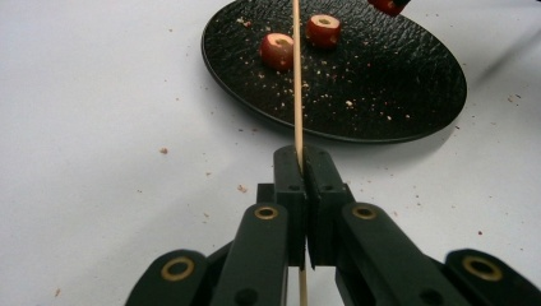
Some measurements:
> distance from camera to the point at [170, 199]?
Maybe 0.149 m.
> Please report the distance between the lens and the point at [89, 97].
Maybe 0.191 m.
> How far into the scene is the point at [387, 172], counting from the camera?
About 0.175 m.
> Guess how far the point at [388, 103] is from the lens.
Roughly 0.201 m from the viewpoint.
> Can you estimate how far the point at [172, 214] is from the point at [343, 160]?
Roughly 0.108 m in a straight line.
